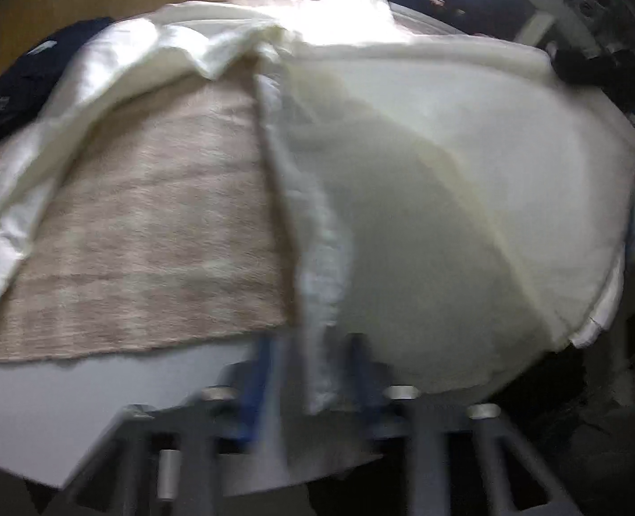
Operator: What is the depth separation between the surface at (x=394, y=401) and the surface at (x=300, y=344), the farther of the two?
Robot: 0.056 metres.
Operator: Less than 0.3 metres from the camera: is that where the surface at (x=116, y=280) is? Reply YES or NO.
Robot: YES.
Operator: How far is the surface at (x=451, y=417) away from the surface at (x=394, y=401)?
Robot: 0.018 metres.
